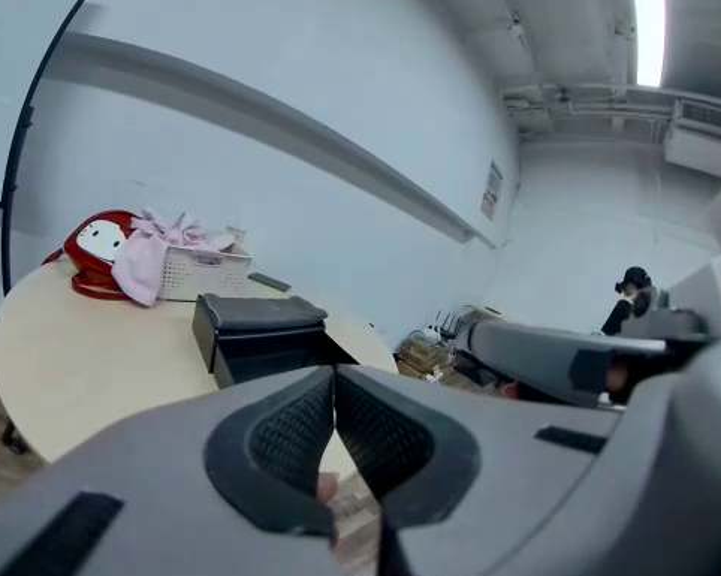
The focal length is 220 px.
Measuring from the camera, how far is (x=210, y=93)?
0.590 metres

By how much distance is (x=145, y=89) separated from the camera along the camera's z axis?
426mm

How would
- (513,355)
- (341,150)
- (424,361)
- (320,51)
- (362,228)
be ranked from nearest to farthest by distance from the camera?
1. (513,355)
2. (320,51)
3. (341,150)
4. (362,228)
5. (424,361)

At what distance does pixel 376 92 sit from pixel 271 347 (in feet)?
4.133

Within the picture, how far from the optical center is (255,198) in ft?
2.969

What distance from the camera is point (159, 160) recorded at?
594 millimetres

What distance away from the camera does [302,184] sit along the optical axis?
1.017 meters

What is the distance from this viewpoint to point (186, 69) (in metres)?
0.450

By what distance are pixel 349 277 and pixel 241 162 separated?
908mm

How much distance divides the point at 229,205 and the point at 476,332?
1038 mm

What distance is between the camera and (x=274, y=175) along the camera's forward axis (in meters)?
0.916

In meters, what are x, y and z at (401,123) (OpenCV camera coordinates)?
(0.260, -0.923, 1.079)

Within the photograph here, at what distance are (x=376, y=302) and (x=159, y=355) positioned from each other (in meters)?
1.470

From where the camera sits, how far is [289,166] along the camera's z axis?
94.1 centimetres

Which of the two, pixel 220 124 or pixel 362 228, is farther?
pixel 362 228

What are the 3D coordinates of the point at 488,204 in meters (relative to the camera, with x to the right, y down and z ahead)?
(1.286, -0.785, 2.016)

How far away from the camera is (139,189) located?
590mm

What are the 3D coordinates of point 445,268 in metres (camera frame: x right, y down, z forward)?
(0.811, -0.173, 2.128)

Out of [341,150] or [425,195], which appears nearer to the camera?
[341,150]

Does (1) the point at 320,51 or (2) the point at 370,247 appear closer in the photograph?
(1) the point at 320,51

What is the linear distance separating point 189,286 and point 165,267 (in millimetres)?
74

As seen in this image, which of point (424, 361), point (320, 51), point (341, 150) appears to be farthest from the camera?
point (424, 361)

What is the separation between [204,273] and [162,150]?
0.659m
